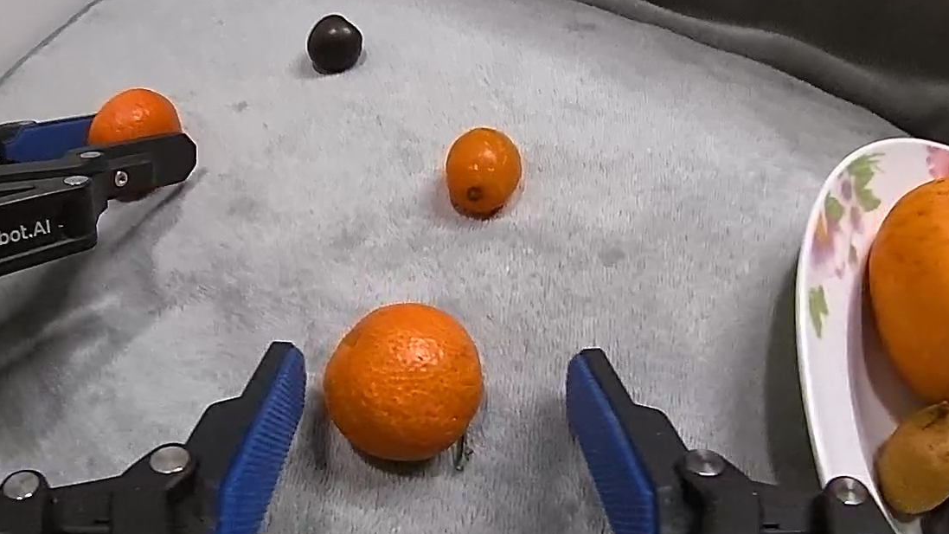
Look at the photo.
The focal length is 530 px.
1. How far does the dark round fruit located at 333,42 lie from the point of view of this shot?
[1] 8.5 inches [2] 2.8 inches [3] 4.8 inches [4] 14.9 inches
[1] 8.5 inches
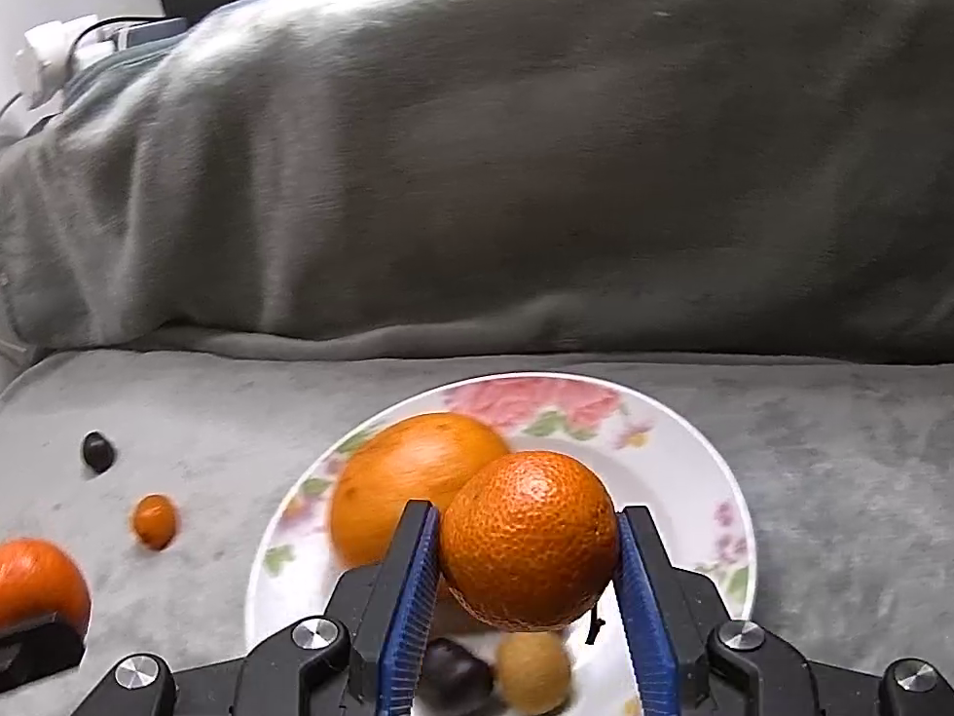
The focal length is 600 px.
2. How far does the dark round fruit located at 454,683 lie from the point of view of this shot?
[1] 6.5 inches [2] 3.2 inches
[1] 6.5 inches
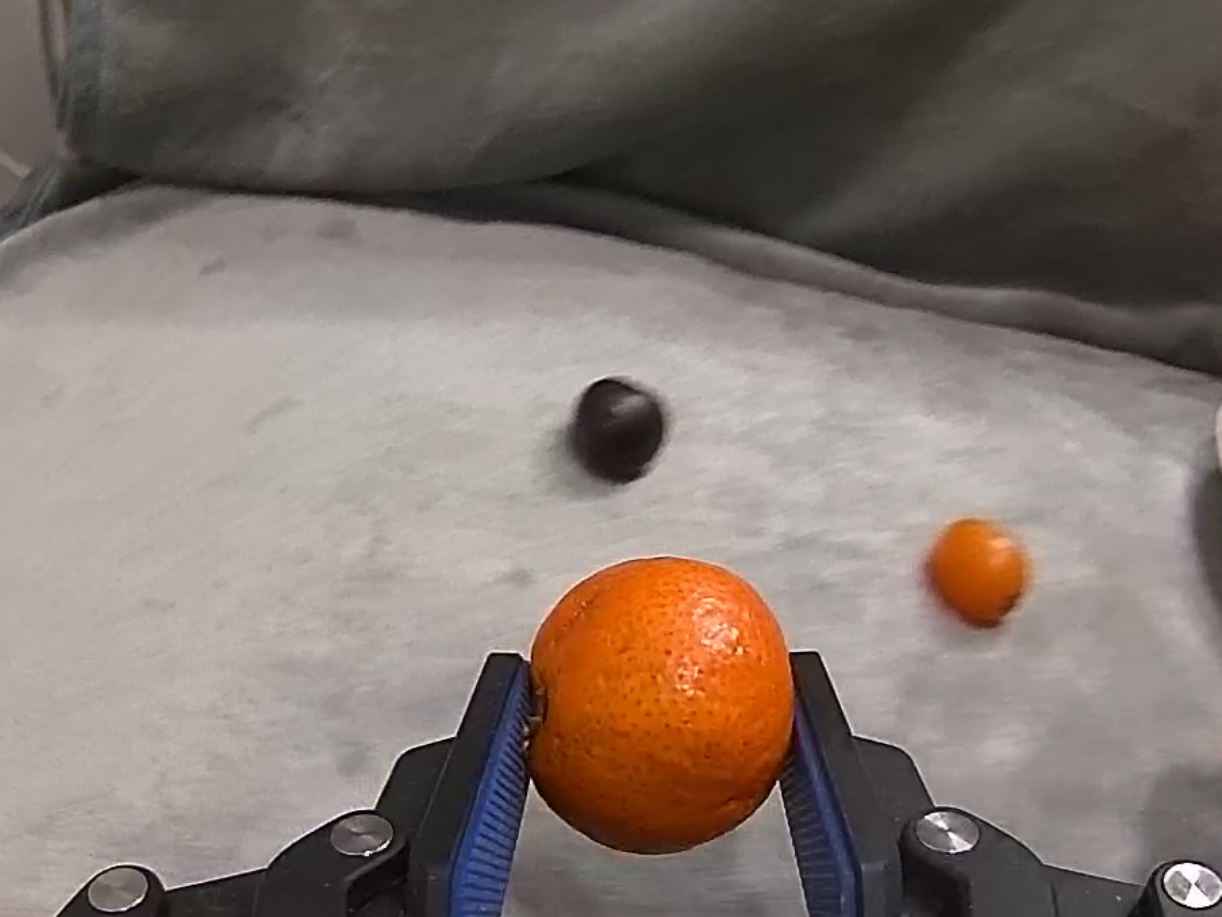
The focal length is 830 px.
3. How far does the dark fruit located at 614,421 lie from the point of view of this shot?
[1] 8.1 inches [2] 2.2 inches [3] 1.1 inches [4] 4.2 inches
[1] 8.1 inches
